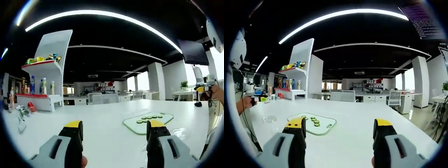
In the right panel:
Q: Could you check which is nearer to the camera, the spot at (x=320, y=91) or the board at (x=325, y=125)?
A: board at (x=325, y=125)
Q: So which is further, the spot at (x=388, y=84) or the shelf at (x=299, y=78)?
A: spot at (x=388, y=84)
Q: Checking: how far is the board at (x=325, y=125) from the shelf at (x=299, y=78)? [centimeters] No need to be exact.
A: 126
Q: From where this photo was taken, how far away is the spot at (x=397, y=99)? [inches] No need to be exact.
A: 76
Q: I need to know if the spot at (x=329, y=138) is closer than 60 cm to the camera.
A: Yep.
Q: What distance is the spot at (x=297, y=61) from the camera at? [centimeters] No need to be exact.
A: 115
